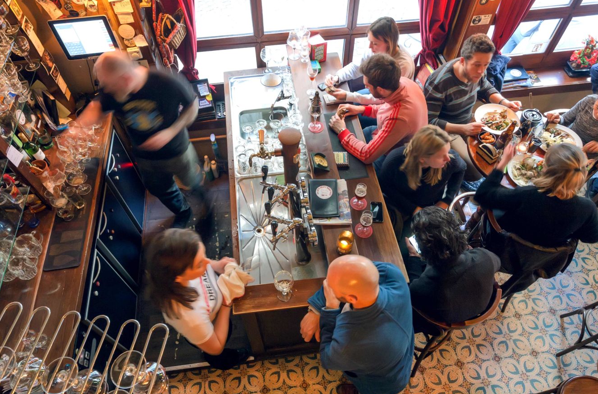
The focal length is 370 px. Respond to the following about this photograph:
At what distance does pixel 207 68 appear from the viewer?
4.16 meters

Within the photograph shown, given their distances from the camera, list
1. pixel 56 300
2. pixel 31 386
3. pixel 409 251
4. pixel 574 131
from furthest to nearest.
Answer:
pixel 574 131, pixel 409 251, pixel 56 300, pixel 31 386

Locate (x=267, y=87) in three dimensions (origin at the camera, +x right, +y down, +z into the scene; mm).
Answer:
(-296, -1014, 3444)

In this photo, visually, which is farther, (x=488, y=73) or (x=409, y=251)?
(x=488, y=73)

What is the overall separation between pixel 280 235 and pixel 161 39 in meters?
2.28

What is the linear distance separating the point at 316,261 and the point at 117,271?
5.15 ft

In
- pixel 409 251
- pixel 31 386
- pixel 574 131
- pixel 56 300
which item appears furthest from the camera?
pixel 574 131

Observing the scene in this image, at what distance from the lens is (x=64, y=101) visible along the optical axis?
3133mm

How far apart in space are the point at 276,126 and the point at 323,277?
1.37m

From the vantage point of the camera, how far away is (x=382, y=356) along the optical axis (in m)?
1.78

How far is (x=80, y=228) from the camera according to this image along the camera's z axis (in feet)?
8.00

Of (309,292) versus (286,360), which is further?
(286,360)

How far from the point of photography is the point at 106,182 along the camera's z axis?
9.09 feet

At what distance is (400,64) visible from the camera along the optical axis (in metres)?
3.29

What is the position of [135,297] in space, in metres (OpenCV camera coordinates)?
(-1.37, 0.84, 3.12)

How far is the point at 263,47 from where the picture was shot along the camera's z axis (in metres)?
3.93

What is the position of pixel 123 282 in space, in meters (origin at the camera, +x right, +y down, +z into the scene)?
(-1.37, 0.66, 2.90)

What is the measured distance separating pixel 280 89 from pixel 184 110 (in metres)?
0.98

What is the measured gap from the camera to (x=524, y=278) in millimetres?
2677

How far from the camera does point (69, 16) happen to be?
2.88 meters

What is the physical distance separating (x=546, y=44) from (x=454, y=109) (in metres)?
1.99

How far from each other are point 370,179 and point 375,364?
4.45 ft

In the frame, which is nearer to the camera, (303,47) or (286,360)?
(286,360)
